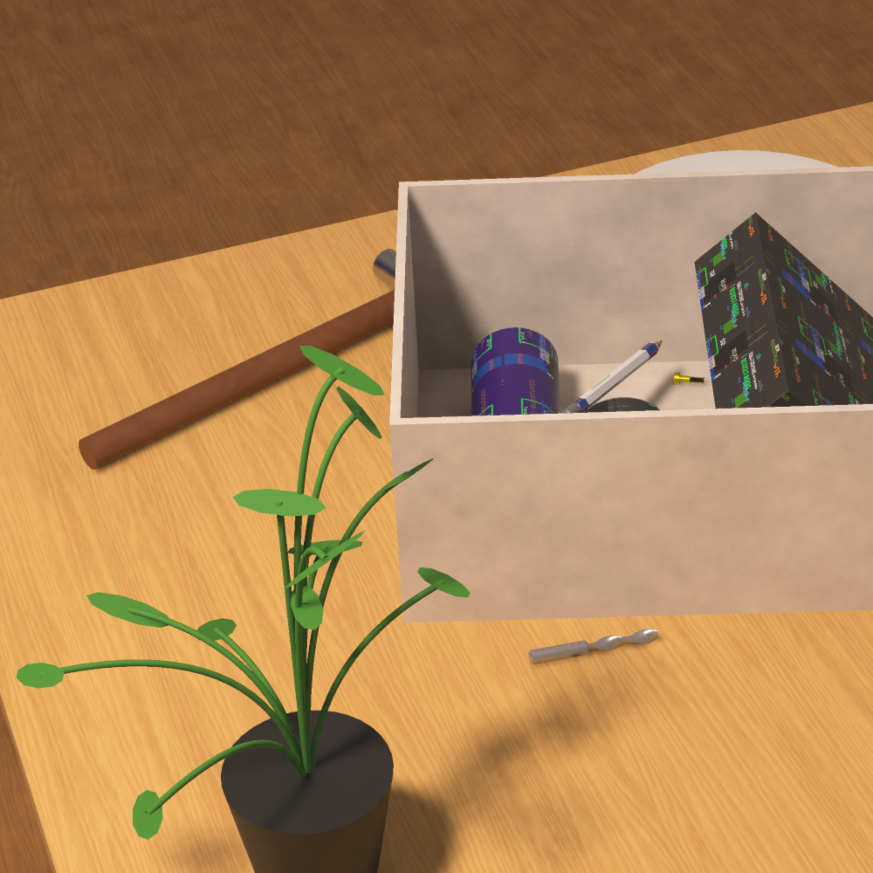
I want to know how far the hammer seen at (243, 376) is from the bolt seen at (686, 379). (Unit: m) Answer: The distance is about 0.34 m.
How far off is the spot at (609, 381) from the spot at (567, 146)? (Unit: m) Answer: Somewhere around 1.82 m.
Camera-to-pencil seen at (614, 378) range? (Unit: m) Answer: I'd say 1.75 m.
Could you estimate how far the hammer seen at (243, 376) is from the camera? (Unit: m) Answer: Approximately 1.83 m.
Say the depth of the bolt seen at (686, 379). (Unit: m) Answer: 1.83 m, roughly.
